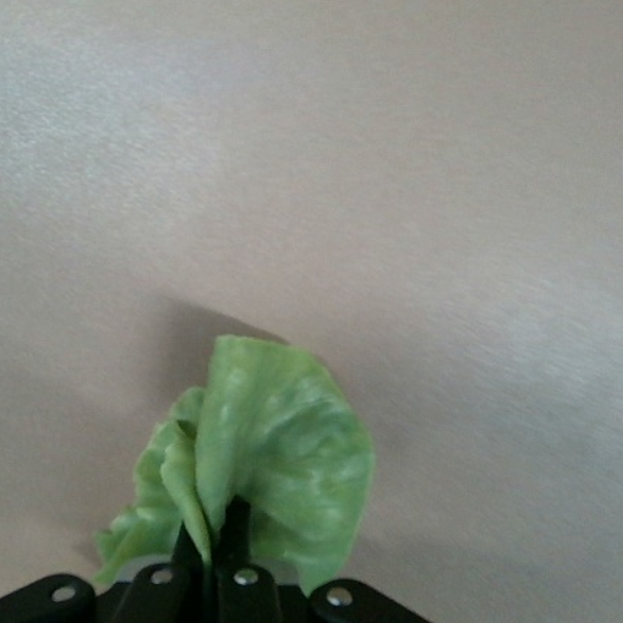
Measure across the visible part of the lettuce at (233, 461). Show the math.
True size ≈ 6.3 cm
Opposite edges: (140, 458), (371, 466)
Apparent size = √((371 − 140)² + (466 − 458)²) = 231 px
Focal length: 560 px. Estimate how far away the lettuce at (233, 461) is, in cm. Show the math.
Depth = focal length × true size ÷ apparent size = 560 × 6.3 ÷ 231 = 15.3 cm
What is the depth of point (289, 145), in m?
0.150
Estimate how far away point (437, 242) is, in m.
0.153
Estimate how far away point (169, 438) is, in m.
0.150
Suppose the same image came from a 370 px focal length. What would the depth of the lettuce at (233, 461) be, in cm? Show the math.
Depth = focal length × true size ÷ apparent size = 370 × 6.3 ÷ 231 = 10.1 cm
